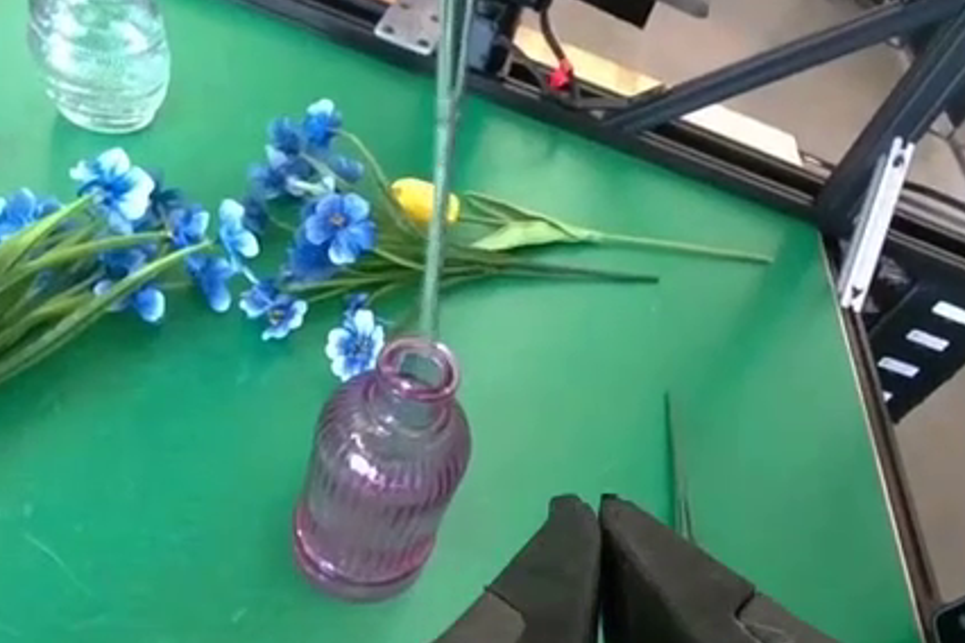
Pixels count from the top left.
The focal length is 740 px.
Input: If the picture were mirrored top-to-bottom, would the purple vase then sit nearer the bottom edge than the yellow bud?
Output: no
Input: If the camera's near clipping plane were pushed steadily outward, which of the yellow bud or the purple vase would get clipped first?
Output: the purple vase
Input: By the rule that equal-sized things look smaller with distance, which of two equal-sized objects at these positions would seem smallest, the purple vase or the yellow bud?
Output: the yellow bud
